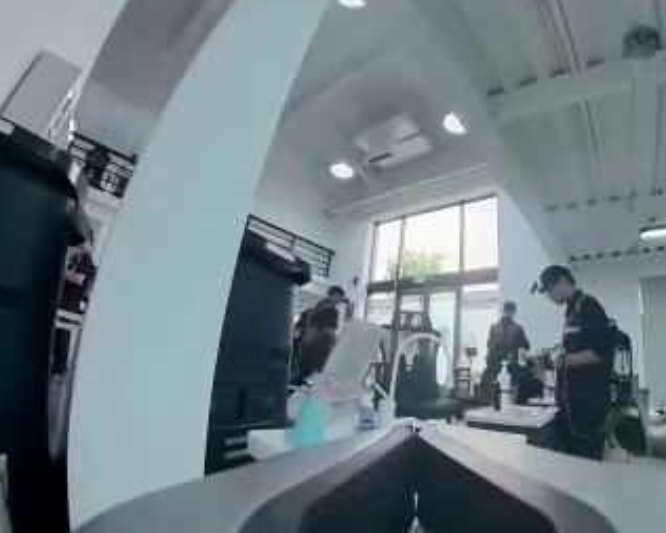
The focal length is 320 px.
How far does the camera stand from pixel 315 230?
7.505 metres

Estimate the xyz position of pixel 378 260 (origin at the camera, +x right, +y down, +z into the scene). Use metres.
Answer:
(1.009, -0.146, 7.131)

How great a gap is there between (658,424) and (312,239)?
23.650 feet

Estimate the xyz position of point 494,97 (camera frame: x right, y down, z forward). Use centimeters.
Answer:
(108.2, -121.6, 190.1)

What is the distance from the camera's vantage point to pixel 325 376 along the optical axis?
79.4 centimetres

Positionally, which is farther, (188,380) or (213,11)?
(213,11)

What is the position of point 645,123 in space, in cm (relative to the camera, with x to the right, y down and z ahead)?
(229.5, -115.2, 157.2)

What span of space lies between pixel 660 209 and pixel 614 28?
2.421 metres

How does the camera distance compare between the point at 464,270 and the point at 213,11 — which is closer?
the point at 213,11

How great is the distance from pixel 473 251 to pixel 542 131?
361.4 centimetres

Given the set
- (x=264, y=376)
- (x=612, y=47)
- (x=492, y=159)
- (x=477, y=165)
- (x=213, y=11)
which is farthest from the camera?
(x=477, y=165)

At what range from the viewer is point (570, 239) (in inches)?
140.33

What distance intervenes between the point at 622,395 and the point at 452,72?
2.107 meters

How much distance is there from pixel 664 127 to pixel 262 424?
3.241 metres

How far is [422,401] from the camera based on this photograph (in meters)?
1.997

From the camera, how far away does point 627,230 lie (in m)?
2.916

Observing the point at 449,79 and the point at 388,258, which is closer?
the point at 449,79

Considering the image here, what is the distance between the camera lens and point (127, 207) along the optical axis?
17.94 inches

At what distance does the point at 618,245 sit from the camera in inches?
132.65

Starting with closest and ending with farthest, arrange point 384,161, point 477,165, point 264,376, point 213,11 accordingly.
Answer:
point 264,376
point 213,11
point 477,165
point 384,161

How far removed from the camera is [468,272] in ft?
17.870

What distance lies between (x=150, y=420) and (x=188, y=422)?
6.1 centimetres

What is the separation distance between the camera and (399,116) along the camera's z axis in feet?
16.254
